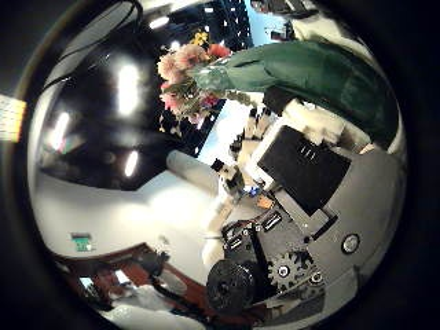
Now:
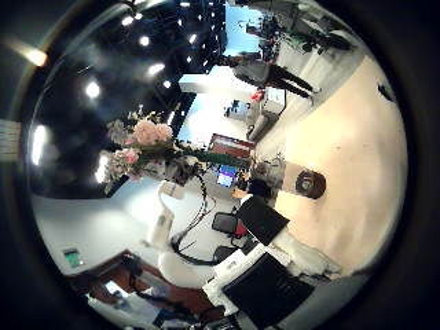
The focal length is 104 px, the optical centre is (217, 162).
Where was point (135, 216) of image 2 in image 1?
[159, 213]
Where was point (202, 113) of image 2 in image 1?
[232, 119]
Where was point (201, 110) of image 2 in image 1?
[230, 117]
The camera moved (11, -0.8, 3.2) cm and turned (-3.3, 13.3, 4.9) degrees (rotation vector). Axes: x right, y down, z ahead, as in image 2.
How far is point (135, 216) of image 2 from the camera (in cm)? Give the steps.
Match in image 1: (159, 213)
Lens distortion: too large to triangulate
Depth ≈ 155.2 cm
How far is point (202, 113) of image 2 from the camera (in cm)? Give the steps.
Match in image 1: (232, 119)
Lens distortion: small
With the camera's turn undone = (232, 119) rotated by (3.3, -13.3, -4.9) degrees = (204, 112)
Shift in x = 204 − 202 = 2 px, too small to triangulate
Depth ≈ 431.0 cm
